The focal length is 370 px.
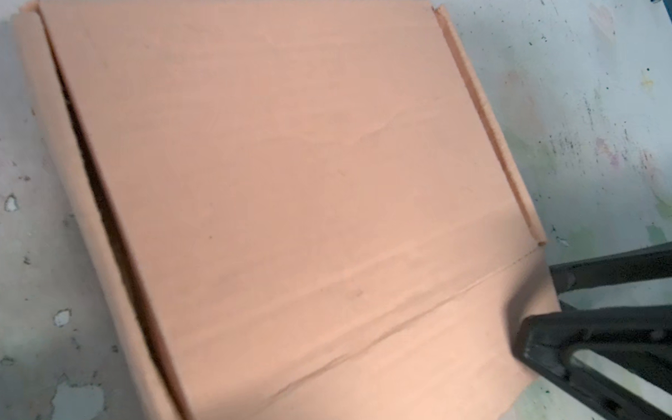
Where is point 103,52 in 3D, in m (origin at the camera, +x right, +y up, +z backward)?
(-0.058, 0.036, -0.092)

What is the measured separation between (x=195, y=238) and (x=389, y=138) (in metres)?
0.076

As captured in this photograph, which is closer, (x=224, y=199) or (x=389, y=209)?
(x=224, y=199)

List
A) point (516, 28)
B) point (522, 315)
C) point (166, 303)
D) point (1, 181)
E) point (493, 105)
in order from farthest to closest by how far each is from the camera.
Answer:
point (516, 28) → point (493, 105) → point (522, 315) → point (1, 181) → point (166, 303)

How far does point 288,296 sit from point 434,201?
2.58 inches

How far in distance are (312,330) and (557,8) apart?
353 millimetres

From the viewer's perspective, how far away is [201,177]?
9.3 centimetres

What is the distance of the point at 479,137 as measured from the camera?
164 mm

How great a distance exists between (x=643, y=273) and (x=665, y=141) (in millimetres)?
294

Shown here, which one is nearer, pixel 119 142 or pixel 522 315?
pixel 119 142

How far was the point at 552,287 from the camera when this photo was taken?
163 mm

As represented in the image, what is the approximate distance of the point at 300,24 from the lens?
0.133 metres

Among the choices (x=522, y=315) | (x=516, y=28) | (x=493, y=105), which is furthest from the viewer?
(x=516, y=28)

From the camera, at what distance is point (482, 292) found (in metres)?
0.135

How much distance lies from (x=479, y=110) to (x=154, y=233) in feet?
0.453

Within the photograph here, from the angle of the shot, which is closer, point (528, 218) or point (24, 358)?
point (24, 358)

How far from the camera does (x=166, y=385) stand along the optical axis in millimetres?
72

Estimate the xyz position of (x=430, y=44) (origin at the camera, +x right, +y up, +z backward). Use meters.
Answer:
(0.035, 0.058, -0.168)

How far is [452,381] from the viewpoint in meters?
0.116

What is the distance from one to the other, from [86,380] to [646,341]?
164 mm

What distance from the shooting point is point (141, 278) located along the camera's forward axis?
0.250 ft

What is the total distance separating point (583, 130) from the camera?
0.316 m

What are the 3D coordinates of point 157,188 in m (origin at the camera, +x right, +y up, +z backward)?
(-0.043, 0.005, -0.086)
